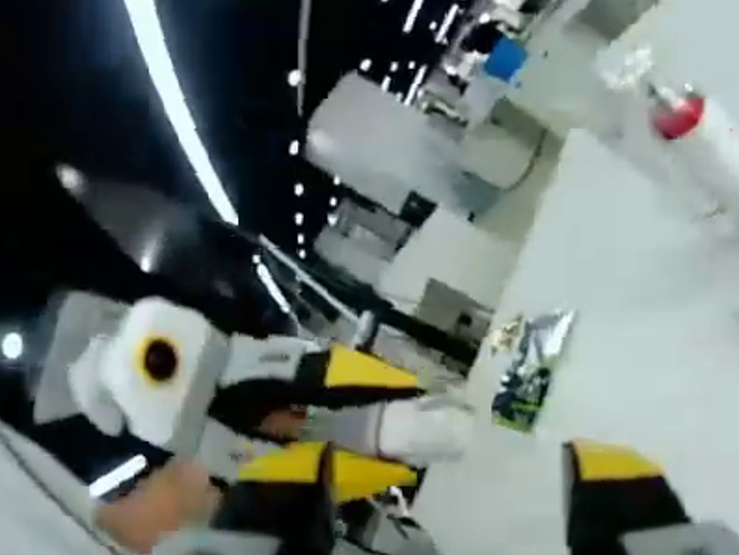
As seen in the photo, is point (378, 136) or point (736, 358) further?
point (378, 136)

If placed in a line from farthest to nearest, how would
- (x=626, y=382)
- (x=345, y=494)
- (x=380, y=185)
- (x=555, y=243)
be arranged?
(x=380, y=185) > (x=555, y=243) > (x=626, y=382) > (x=345, y=494)

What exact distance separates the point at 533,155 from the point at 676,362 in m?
3.833

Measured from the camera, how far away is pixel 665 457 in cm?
19.1

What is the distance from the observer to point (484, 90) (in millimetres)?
3035

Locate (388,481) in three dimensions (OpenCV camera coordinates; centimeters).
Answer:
(0.5, 8.6, 15.0)

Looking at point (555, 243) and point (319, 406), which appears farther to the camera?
point (555, 243)

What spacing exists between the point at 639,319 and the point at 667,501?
0.969ft

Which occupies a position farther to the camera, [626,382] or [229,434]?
[626,382]

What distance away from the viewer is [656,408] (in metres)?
0.224

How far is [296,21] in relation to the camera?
121.78 inches

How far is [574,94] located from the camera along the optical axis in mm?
213

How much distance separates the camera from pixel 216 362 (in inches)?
8.72

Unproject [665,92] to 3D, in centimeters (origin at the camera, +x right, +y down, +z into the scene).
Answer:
(16.5, -11.0, 15.7)

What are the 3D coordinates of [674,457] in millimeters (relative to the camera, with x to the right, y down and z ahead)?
(199, 127, 183)

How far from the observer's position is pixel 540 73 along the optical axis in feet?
7.598

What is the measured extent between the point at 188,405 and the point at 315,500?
0.147 metres

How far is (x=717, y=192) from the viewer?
0.164 metres

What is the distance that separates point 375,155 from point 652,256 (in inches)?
180.90

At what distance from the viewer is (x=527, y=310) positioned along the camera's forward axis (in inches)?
21.24

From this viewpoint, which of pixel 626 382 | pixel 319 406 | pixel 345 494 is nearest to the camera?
pixel 345 494

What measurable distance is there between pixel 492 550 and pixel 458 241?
1.958 meters

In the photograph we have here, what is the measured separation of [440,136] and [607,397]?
406.2cm
